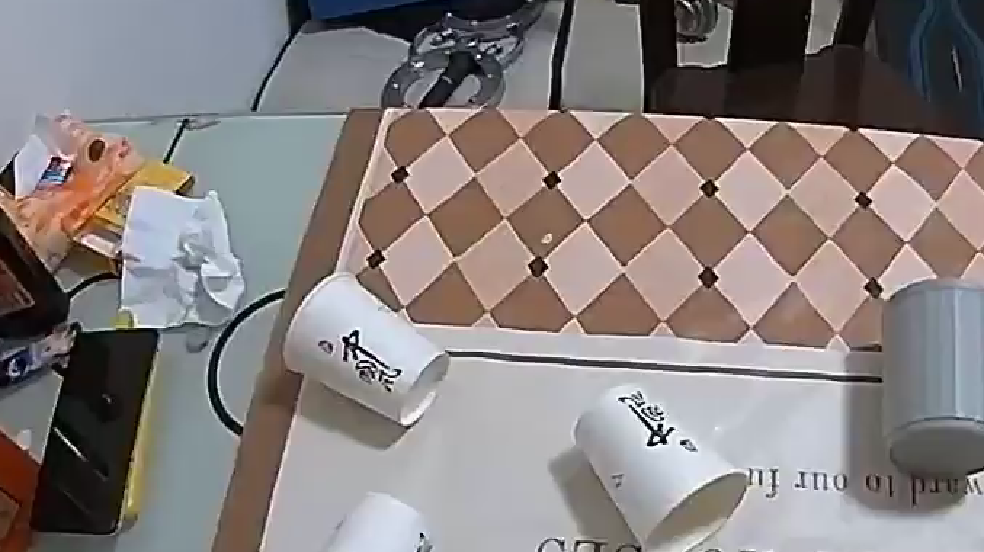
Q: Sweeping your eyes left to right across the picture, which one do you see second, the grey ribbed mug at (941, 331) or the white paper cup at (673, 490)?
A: the grey ribbed mug
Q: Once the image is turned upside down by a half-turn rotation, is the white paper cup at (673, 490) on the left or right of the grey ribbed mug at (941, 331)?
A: right
